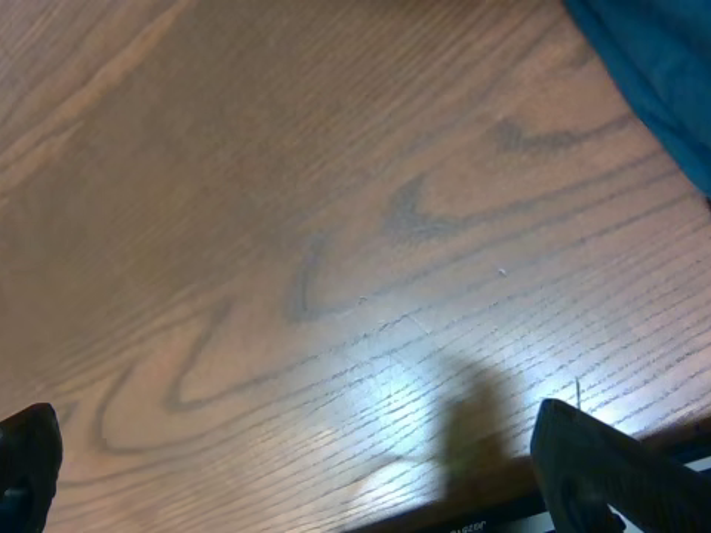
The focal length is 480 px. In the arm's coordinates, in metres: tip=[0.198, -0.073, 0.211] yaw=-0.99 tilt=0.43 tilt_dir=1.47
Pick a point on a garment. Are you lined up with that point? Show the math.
Garment: pixel (683, 49)
Spot straight below the gripper: (413, 265)
Error right in the picture ≈ 0.125 m
Error up in the picture ≈ 0.116 m
Picture right, in the arm's axes = (cos(yaw), sin(yaw)) = (cos(-0.99), sin(-0.99)) = (0.549, -0.836)
Picture up, in the arm's axes = (-sin(yaw), cos(yaw)) = (0.836, 0.549)
Move = error right * picture right + error up * picture up = 0.125 * (0.549, -0.836) + 0.116 * (0.836, 0.549) = (0.166, -0.041) m
Target = tip + move = (0.198, -0.073) + (0.166, -0.041) = (0.364, -0.114) m
Length of the move = sqrt(0.166^2 + (-0.041)^2) = 0.171 m
Lined up (within 0.02 m)? 0.171 >= 0.02, so no
